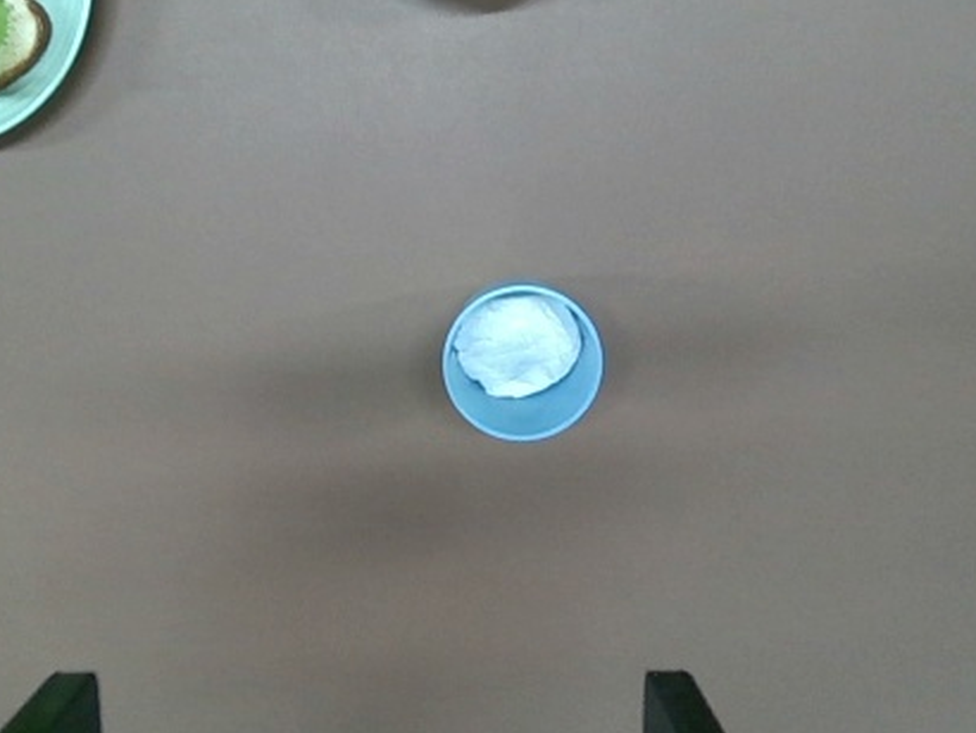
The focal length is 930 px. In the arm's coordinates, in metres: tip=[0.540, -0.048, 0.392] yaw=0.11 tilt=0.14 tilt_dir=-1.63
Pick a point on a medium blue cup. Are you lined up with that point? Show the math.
Medium blue cup: pixel (512, 417)
Where the gripper would land: (431, 297)
Error right in the picture ~ 0.048 m
Error up in the picture ~ -0.069 m
Picture right, in the arm's axes = (cos(yaw), sin(yaw)) = (cos(0.11), sin(0.11)) = (0.994, 0.110)
Picture up, in the arm's axes = (-sin(yaw), cos(yaw)) = (-0.110, 0.994)
Move = error right * picture right + error up * picture up = 0.048 * (0.994, 0.110) + (-0.069) * (-0.110, 0.994) = (0.055, -0.063) m
Target = tip + move = (0.540, -0.048) + (0.055, -0.063) = (0.595, -0.111) m
Distance to move = sqrt(0.055**2 + (-0.063)**2) = 0.084 m
Lined up (within 0.02 m)? 0.084 >= 0.02, so no
